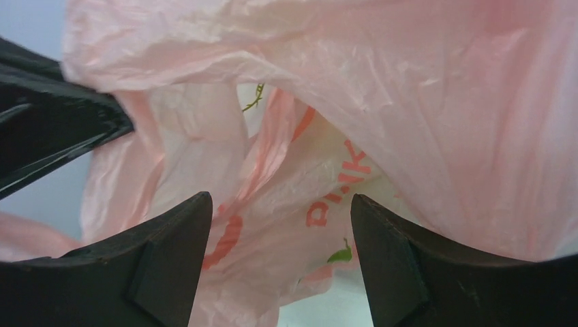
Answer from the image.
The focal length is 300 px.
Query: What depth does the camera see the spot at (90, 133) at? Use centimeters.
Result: 11.7 centimeters
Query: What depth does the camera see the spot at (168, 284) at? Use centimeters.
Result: 9.4 centimeters
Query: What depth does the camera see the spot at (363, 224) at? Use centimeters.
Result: 12.6 centimeters
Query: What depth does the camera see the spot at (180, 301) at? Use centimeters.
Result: 10.5 centimeters
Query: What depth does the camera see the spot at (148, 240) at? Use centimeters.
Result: 8.4 centimeters
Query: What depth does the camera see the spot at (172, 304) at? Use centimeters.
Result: 9.8 centimeters
